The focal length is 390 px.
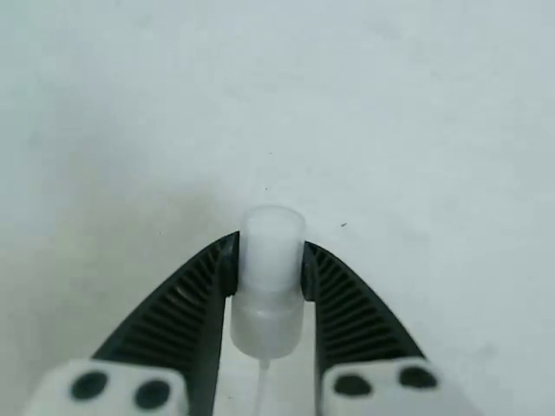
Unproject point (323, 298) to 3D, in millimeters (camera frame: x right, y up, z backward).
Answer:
(10, -24, -105)

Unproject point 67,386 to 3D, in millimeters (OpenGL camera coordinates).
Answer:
(-41, -33, -72)

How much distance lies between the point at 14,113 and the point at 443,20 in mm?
200

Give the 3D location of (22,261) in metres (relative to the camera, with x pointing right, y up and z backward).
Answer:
(-0.140, -0.028, -0.209)

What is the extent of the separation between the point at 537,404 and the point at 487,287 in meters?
0.074

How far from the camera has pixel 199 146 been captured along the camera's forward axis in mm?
184

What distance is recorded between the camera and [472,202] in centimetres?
17.9

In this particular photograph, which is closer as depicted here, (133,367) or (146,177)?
(133,367)

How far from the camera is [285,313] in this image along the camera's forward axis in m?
0.133

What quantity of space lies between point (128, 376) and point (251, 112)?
0.129m

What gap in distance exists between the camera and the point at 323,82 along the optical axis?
0.564 feet

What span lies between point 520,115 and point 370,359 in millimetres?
137

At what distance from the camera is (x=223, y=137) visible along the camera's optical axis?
182 millimetres

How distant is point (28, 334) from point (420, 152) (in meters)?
0.232

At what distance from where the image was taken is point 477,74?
165 mm

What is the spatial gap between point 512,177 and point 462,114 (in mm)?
36

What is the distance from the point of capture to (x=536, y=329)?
193mm

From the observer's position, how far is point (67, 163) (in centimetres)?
19.2

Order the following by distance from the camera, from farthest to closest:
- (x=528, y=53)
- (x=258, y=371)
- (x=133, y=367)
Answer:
1. (x=258, y=371)
2. (x=528, y=53)
3. (x=133, y=367)

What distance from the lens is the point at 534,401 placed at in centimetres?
20.3

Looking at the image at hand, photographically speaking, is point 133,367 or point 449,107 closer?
point 133,367

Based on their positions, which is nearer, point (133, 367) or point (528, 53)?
point (133, 367)

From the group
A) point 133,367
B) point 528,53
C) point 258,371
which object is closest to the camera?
point 133,367
